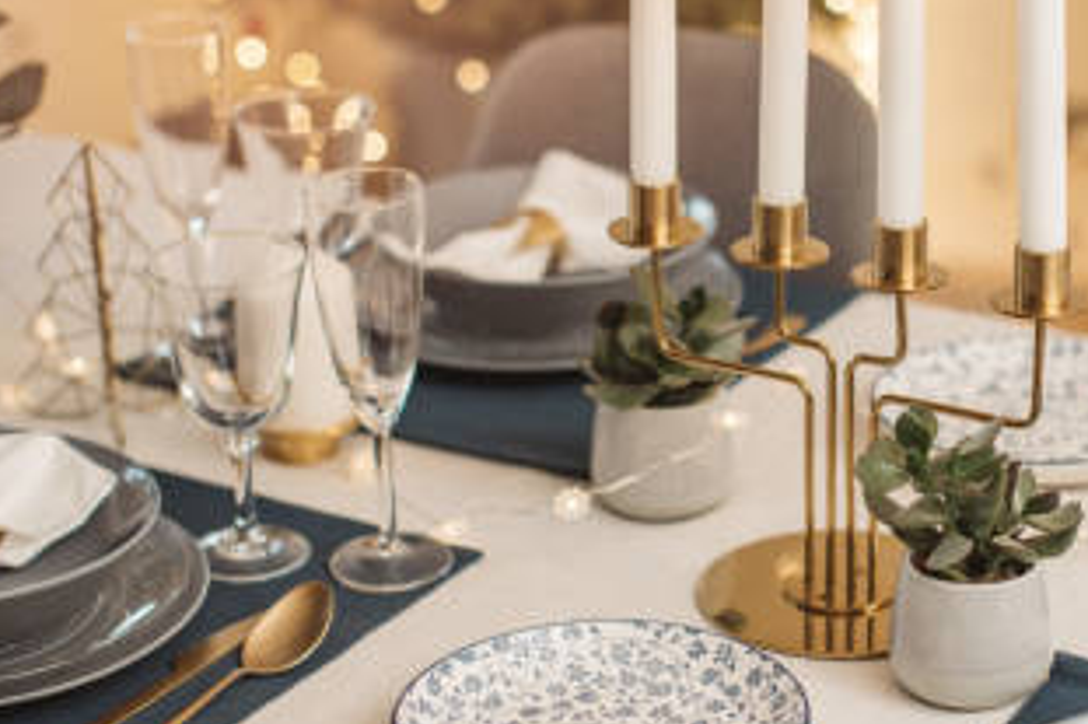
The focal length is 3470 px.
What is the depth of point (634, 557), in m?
1.79
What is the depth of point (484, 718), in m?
1.61
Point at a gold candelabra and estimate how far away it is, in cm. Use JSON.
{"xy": [834, 536], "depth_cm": 174.5}
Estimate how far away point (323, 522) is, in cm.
184.2
